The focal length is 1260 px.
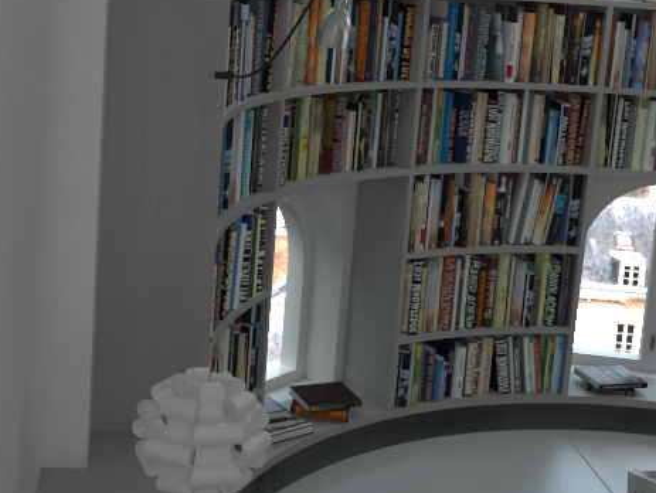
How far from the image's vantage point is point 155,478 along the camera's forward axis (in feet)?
11.9

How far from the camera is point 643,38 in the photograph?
566cm

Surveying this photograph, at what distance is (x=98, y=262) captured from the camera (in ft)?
12.3

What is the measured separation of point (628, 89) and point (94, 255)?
308cm

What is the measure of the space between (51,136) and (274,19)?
1.40 m

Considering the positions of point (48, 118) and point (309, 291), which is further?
point (309, 291)

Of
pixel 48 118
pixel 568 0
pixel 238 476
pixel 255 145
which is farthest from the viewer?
pixel 568 0

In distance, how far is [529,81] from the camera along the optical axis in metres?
5.64

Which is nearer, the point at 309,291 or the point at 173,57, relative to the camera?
the point at 173,57

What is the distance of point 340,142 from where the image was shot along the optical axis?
517 centimetres

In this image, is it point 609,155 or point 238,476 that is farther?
point 609,155

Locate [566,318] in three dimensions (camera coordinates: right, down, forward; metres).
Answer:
(1.13, 0.34, 5.98)

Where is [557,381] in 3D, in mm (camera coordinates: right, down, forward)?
(1101, 647, 6051)

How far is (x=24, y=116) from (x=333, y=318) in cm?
339

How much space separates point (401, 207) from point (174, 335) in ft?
6.07

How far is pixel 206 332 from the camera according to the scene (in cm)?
387

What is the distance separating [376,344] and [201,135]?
2209mm

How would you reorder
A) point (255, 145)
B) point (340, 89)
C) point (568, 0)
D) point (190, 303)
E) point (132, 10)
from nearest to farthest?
point (132, 10) → point (190, 303) → point (255, 145) → point (340, 89) → point (568, 0)

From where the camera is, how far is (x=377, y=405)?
18.8 ft

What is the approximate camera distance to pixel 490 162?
570 centimetres

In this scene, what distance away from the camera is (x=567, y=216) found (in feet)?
19.3

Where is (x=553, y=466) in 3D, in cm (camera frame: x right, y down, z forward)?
(100, 98, 565)

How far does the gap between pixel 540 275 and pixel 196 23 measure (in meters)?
2.81
